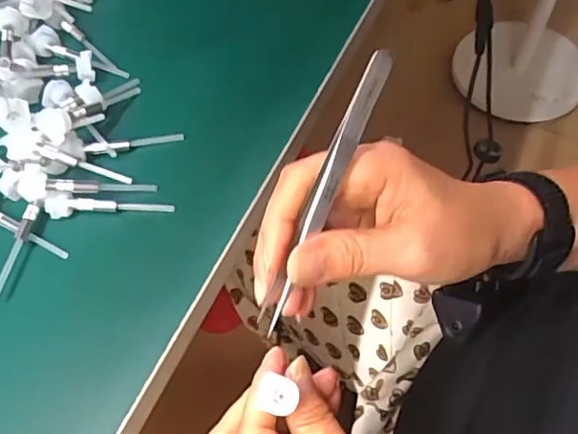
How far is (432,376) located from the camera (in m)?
0.425

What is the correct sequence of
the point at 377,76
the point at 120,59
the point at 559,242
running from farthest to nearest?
the point at 120,59 → the point at 559,242 → the point at 377,76

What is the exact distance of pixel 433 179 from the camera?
26.3 centimetres

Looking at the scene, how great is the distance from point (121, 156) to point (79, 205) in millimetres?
39

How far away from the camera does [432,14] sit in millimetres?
1388

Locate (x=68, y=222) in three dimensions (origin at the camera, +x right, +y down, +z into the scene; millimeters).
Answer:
(-120, 3, 317)

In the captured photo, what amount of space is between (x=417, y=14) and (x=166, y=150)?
116.6cm

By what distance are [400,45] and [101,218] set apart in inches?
48.21

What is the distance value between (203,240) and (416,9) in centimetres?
120.3

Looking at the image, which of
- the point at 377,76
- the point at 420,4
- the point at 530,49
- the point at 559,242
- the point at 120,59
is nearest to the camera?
the point at 377,76

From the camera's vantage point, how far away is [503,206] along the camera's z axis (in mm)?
277

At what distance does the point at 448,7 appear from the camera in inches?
53.90

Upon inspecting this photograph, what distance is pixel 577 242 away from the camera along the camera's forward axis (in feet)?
1.042

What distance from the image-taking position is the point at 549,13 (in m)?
1.174

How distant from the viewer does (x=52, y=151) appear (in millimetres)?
324

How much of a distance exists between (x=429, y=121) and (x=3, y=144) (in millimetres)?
1153

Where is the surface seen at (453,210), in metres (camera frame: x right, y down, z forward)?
(0.075, -0.003, 0.258)

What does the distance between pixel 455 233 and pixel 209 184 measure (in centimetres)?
14.2

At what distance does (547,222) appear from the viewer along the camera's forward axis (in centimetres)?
29.5

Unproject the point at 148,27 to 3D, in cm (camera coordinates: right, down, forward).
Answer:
(-9.6, -13.0, 39.9)

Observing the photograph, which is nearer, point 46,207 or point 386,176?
point 386,176

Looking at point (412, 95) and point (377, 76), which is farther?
point (412, 95)

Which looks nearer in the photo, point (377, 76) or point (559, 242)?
point (377, 76)
